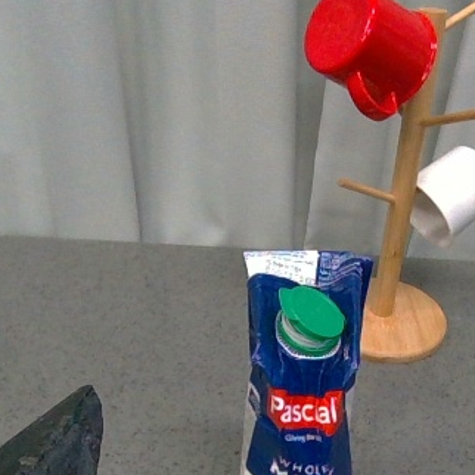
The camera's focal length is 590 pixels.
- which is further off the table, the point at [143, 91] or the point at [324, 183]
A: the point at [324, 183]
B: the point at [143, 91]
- B
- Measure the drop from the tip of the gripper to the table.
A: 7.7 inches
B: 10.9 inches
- B
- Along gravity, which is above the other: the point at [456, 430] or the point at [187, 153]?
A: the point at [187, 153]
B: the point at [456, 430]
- A
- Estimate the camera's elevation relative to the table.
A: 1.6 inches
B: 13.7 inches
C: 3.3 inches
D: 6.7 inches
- B
